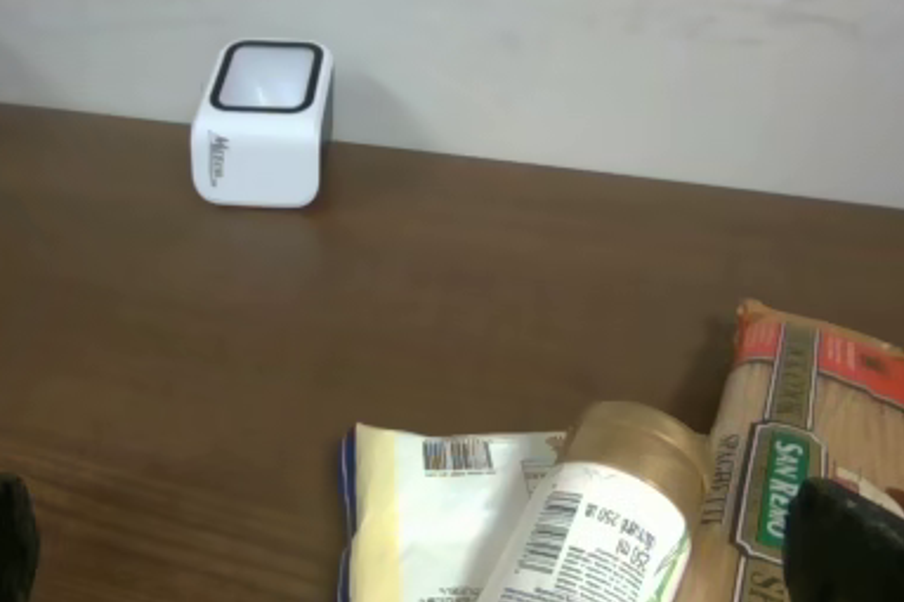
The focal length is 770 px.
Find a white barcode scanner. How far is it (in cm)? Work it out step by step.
Pixel: (263, 109)
Edge pixels: (195, 119), (329, 127)
Span in pixels = sqrt((329 - 195)^2 + (127 - 119)^2) = 134 px
Real span: about 9.4 cm
Distance = focal length * real span / span in pixels = 770 * 9.4 / 134 = 54.0 cm
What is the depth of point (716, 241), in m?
0.527
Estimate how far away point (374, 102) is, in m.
0.646
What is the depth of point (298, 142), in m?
0.529
